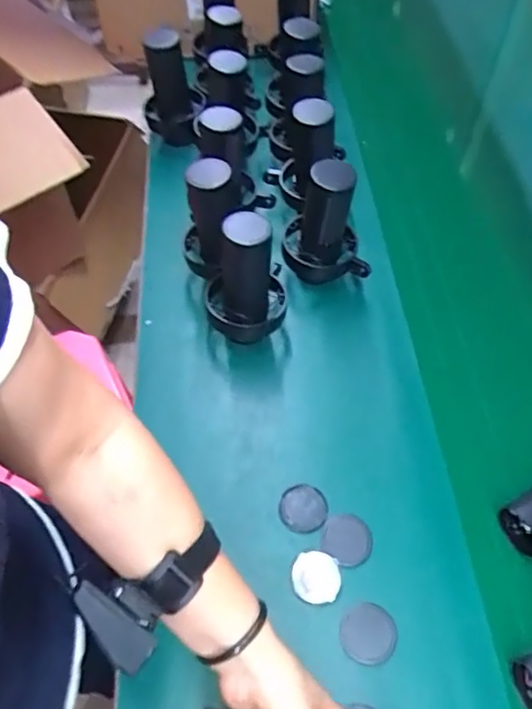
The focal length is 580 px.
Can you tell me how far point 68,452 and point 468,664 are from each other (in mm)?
403

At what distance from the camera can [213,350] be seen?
28.52 inches

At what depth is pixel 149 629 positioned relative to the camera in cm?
41.0

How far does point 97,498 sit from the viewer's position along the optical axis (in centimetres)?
38.3

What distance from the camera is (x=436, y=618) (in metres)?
0.534

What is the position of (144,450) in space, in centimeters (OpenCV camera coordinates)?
(-8.2, 6.6, 39.7)

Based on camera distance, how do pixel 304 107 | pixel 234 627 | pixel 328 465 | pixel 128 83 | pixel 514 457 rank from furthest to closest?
pixel 128 83 → pixel 514 457 → pixel 304 107 → pixel 328 465 → pixel 234 627

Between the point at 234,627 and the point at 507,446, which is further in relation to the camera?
the point at 507,446

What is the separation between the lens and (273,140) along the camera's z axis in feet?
2.871

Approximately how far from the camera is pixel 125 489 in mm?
386

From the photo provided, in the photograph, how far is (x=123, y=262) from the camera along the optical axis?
4.880ft

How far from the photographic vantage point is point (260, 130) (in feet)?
2.936

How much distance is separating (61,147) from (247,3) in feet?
1.324

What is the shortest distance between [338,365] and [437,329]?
16.56 inches

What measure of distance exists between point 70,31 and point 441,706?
1.287 meters

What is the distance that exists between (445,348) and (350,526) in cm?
58.0

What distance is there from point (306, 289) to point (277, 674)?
489 millimetres

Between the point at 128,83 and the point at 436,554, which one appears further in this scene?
the point at 128,83

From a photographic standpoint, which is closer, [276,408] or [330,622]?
[330,622]

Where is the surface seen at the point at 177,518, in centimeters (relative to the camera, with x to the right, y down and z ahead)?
(-6.1, 11.2, 40.0)

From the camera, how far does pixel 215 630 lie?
420 millimetres

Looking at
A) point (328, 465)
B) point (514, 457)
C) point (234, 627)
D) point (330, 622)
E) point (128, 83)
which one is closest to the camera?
point (234, 627)

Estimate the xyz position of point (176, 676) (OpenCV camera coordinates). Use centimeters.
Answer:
(-8.1, 29.3, 53.1)
